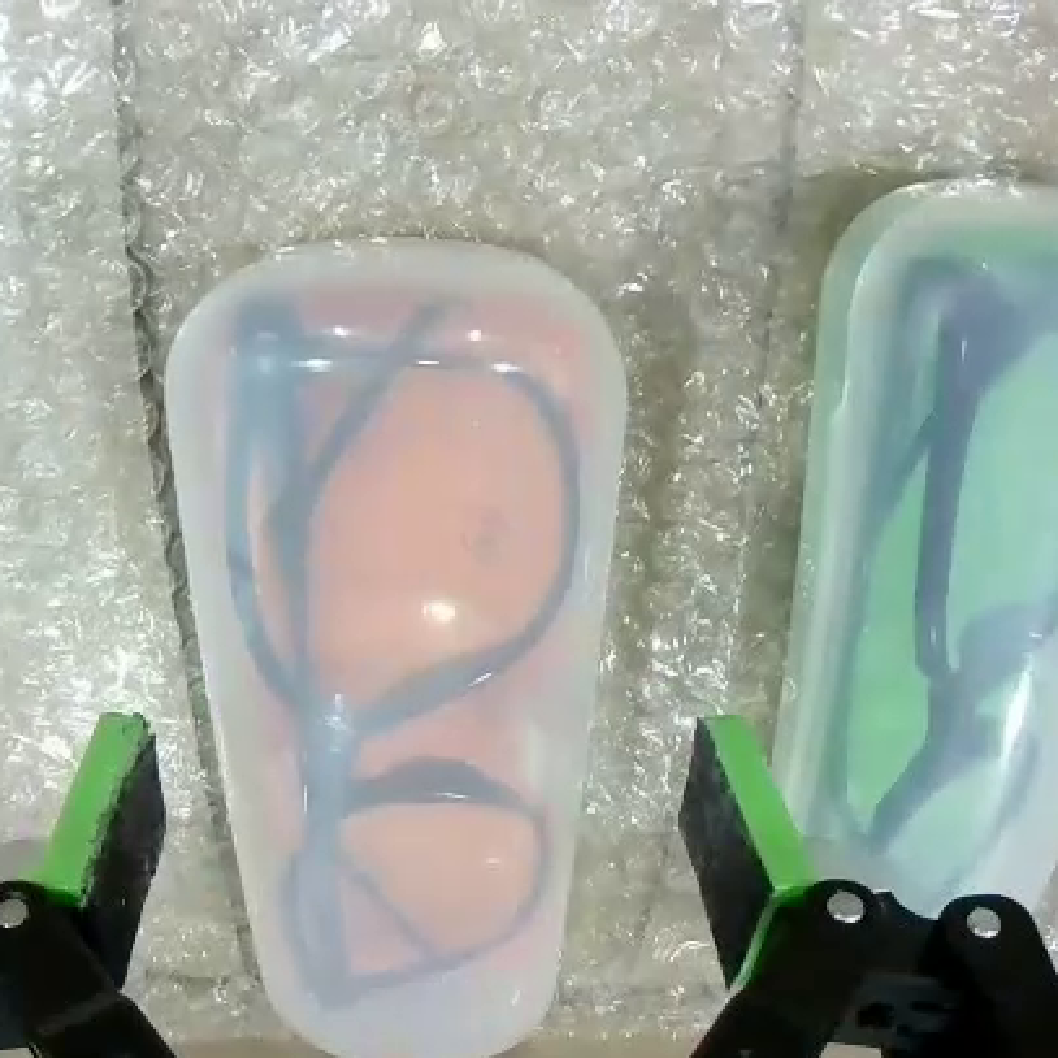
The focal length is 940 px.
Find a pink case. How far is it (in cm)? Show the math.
Pixel: (396, 651)
Endpoints: (204, 653), (599, 653)
Size in the image = 599 - 204 = 395 px
Real size ≈ 6.7 cm
Distance from the camera = focal length × real size / size in the image = 940 × 6.7 / 395 = 15.9 cm
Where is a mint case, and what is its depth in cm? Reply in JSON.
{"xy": [976, 573], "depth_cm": 12.3}
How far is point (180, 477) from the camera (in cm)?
14.5
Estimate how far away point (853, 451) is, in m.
0.119
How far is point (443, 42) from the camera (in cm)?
11.8
